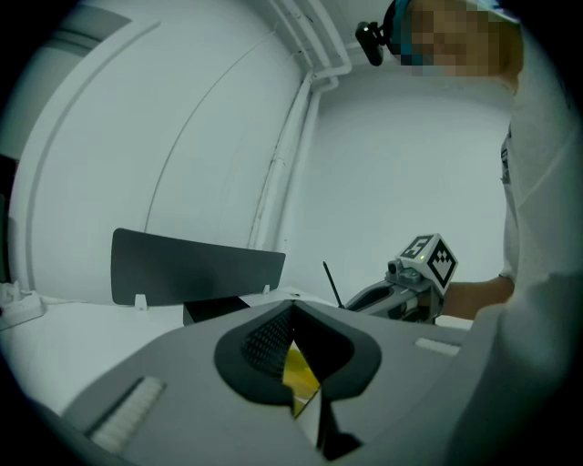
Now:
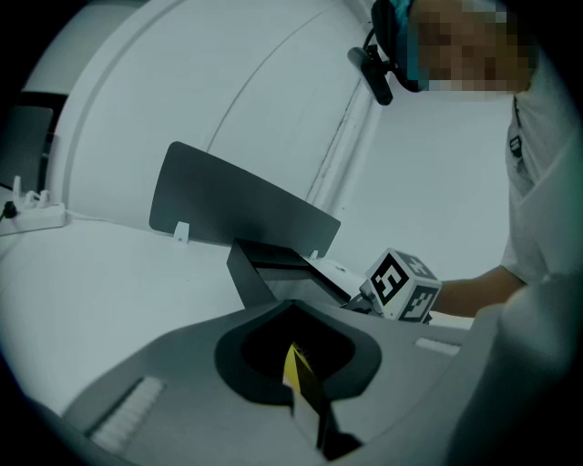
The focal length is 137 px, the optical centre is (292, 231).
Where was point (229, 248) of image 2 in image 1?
[182, 307]
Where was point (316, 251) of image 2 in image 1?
[268, 285]
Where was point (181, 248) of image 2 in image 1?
[143, 316]
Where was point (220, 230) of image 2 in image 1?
[173, 294]
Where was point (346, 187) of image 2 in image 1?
[286, 220]
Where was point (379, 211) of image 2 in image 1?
[320, 235]
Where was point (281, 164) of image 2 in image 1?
[218, 217]
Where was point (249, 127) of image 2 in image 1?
[182, 191]
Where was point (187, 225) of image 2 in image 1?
[143, 296]
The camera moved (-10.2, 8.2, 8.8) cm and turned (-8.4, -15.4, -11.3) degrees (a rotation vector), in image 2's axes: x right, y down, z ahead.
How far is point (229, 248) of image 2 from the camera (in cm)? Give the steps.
In image 1: (182, 307)
Lens distortion: too large to triangulate
Depth by eye ≈ 43.8 cm
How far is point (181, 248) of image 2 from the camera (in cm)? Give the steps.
In image 1: (143, 316)
Lens distortion: too large to triangulate
Depth by eye ≈ 30.1 cm
